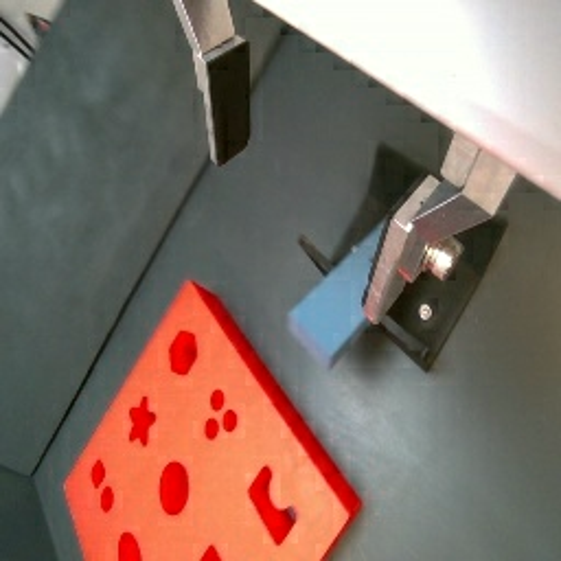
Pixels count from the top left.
Checking: how far is the surface at x=60, y=84 from my camera right now? (Unit: mm) Answer: ~400 millimeters
How much is the distance from the surface at x=235, y=207 to the surface at x=60, y=84? (Unit: mm) Answer: ~231 millimeters
The surface at x=235, y=207 closer than 600 millimeters to the lens? Answer: yep
